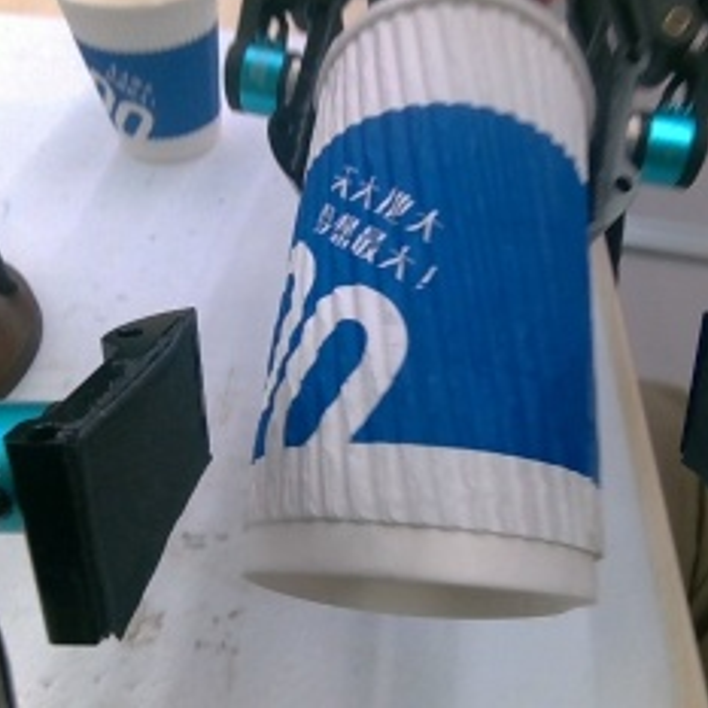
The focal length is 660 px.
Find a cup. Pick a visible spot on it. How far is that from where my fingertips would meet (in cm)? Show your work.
Where the fingertips would meet: at (442, 386), depth ≈ 11.4 cm
Cup: at (423, 508), depth ≈ 8.2 cm
Forward = object depth − fingertip depth = 8.2 − 11.4 = -3.2 cm
Right of the fingertips ≈ -0.5 cm
Down from the fingertips ≈ 1.3 cm
Straight-line distance = √(forward² + right² + down²) = √((-3.2)² + (-0.5)² + 1.3²) = 3.5 cm
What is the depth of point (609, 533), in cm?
24.2
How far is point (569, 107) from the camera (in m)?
0.112
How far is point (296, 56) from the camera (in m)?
0.143
